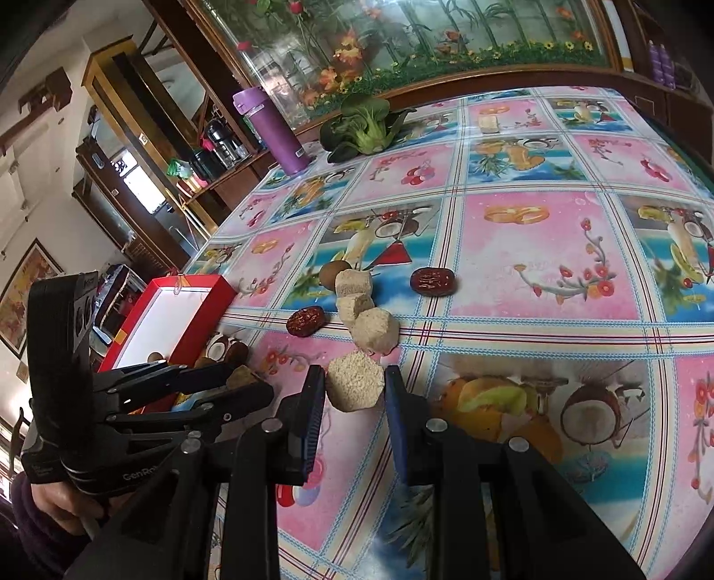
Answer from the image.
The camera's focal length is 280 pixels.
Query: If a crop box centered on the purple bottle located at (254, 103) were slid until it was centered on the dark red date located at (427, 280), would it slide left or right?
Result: Right
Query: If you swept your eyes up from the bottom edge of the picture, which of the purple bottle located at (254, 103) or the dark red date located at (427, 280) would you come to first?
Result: The dark red date
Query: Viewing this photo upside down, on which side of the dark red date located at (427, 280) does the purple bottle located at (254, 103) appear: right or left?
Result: Right
